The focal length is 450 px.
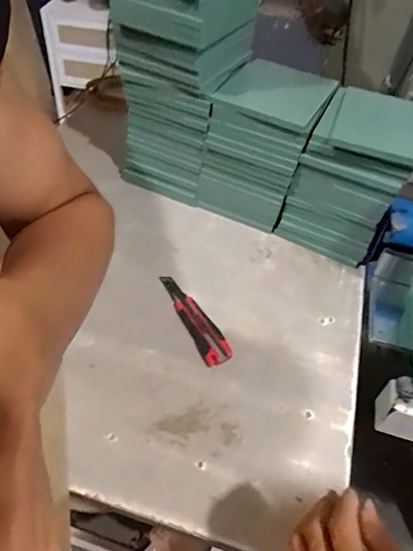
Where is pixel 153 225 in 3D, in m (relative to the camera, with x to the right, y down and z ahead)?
(-0.092, -0.088, 0.792)

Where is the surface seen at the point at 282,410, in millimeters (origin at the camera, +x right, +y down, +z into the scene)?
(100, 178, 595)

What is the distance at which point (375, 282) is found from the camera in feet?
2.467

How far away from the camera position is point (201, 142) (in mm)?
763

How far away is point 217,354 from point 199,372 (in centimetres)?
3.4

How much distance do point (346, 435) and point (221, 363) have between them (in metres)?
0.186

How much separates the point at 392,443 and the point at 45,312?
142.3cm

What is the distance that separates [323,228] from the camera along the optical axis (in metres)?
0.771

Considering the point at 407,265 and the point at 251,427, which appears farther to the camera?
the point at 407,265

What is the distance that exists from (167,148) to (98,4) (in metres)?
1.571

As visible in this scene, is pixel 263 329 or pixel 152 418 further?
pixel 263 329

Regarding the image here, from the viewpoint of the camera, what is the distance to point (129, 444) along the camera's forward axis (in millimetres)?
542

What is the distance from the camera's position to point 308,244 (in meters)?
0.804

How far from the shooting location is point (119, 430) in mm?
552

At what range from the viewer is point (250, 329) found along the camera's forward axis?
26.74 inches

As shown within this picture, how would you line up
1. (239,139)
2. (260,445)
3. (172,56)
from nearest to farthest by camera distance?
(260,445) → (172,56) → (239,139)

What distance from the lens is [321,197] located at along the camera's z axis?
2.398 feet

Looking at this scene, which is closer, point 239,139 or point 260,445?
point 260,445

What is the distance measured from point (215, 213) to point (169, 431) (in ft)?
1.400

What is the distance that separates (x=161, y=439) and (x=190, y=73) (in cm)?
51.1

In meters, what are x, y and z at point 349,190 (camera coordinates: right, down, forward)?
(0.221, -0.131, 0.697)

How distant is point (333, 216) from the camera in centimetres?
74.4

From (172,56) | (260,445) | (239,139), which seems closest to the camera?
(260,445)
